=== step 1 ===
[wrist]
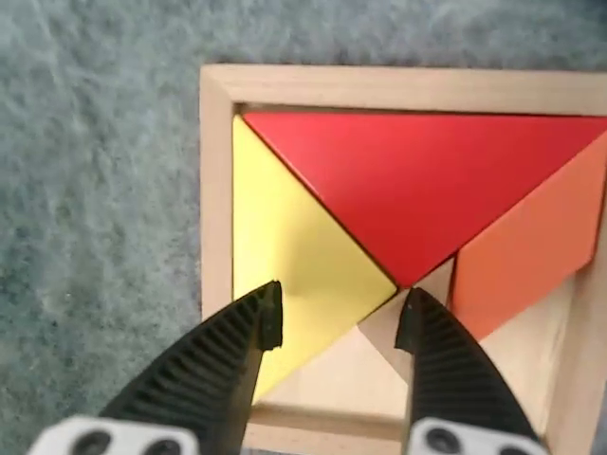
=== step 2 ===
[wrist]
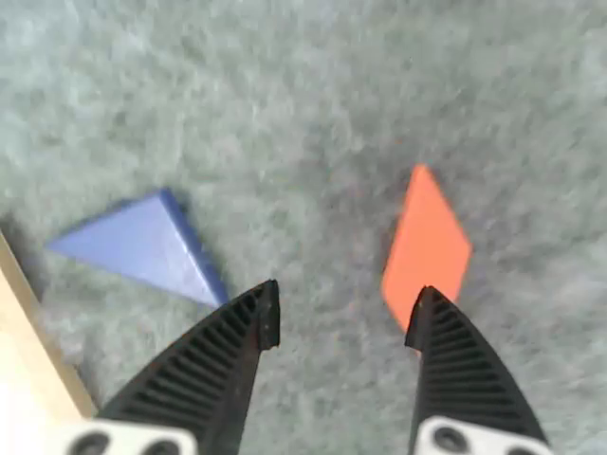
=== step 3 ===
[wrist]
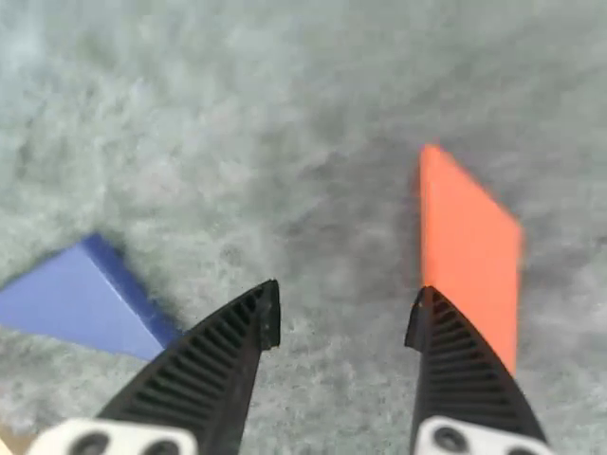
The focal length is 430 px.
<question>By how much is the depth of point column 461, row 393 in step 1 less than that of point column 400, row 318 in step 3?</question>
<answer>4.8 cm.</answer>
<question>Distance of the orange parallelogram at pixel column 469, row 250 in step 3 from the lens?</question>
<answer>Around 12.2 cm.</answer>
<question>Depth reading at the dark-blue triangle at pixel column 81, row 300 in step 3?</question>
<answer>Around 12.2 cm.</answer>
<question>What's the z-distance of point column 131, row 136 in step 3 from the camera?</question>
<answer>Around 11.9 cm.</answer>
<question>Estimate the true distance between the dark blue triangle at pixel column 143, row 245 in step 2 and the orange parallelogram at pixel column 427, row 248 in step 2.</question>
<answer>Around 9.8 cm.</answer>
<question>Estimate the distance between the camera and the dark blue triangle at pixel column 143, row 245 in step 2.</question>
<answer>Around 14.6 cm.</answer>
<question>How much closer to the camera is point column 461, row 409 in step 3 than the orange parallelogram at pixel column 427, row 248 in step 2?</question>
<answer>7.0 cm.</answer>
